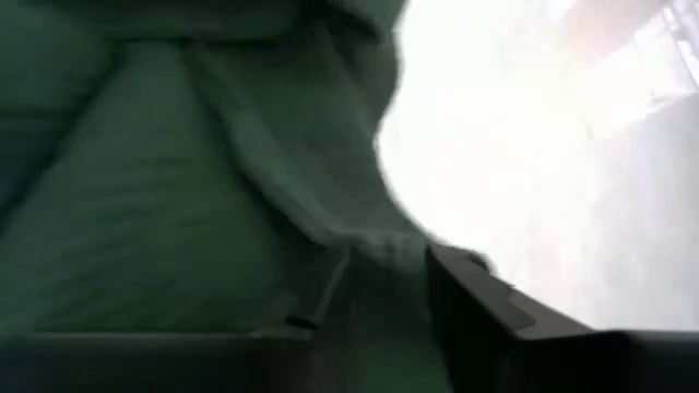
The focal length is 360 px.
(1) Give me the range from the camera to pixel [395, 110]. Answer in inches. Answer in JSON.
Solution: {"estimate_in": 8.5}
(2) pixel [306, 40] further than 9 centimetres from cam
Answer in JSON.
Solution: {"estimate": true}
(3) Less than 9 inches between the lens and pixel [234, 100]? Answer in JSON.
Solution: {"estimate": true}
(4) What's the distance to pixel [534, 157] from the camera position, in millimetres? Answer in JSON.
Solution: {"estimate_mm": 224}
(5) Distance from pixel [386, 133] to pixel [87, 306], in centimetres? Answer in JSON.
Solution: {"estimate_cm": 15.8}
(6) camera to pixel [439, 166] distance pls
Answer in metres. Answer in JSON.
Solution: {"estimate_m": 0.205}
